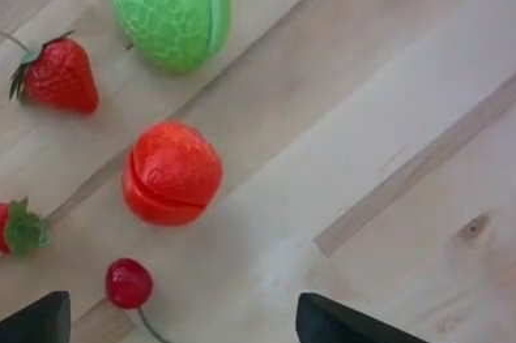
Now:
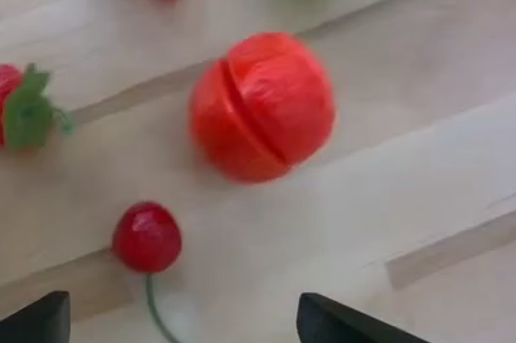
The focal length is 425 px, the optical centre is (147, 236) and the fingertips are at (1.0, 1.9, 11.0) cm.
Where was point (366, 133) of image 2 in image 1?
[262, 152]
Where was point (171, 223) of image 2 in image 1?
[140, 268]
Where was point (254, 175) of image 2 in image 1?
[180, 220]
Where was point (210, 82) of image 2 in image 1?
[127, 175]
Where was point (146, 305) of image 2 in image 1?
[145, 327]
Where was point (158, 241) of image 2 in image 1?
[134, 284]
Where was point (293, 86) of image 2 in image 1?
[175, 165]
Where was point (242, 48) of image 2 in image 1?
[138, 147]
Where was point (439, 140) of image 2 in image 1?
[320, 136]
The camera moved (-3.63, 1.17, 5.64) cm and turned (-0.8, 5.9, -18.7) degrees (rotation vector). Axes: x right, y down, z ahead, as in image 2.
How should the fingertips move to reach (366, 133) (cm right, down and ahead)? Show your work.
In image 1: (262, 152)
Lens distortion: small
Without the rotation = (262, 152) rotated by (0.8, -5.9, 18.7) degrees = (238, 182)
Disparity in x = 238 − 366 = -128 px
Pixels from centre = 238 − 147 = 91 px
Depth = (focal length × move right − pixels from centre × move ahead) ÷ disparity = (425 × (-3.63) − 91 × 5.64) ÷ (-128) = (-1542.75 − 513.24) ÷ (-128) = -2055.99 ÷ (-128) = 16.1 cm
Right of the camera = (x − centre x) × depth ÷ focal length = (366 − 147) × 16.1 ÷ 425 = 8.3 cm
Down from the camera = (y − centre y) × depth ÷ focal length = (133 − 236) × 16.1 ÷ 425 = -3.9 cm
From the fingertips = (right, down, depth) − fingertips = (8.3, -3.9, 16.1) − (1.0, 1.9, 11.0) = (7.3, -5.8, 5.1) cm
Between the fingers? no
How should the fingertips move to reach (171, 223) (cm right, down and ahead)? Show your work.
In image 1: (140, 268)
Lens distortion: small
Without the rotation = (140, 268) rotated by (0.8, -5.9, 18.7) degrees = (88, 251)
Disparity in x = 88 − 171 = -83 px
Pixels from centre = 88 − 147 = -59 px
Depth = (focal length × move right − pixels from centre × move ahead) ÷ disparity = (425 × (-3.63) − (-59) × 5.64) ÷ (-83) = (-1542.75 − (-332.76)) ÷ (-83) = -1209.99 ÷ (-83) = 14.6 cm
Right of the camera = (x − centre x) × depth ÷ focal length = (171 − 147) × 14.6 ÷ 425 = 0.8 cm
Down from the camera = (y − centre y) × depth ÷ focal length = (223 − 236) × 14.6 ÷ 425 = -0.4 cm
From the fingertips = (right, down, depth) − fingertips = (0.8, -0.4, 14.6) − (1.0, 1.9, 11.0) = (-0.2, -2.3, 3.6) cm
Between the fingers? no
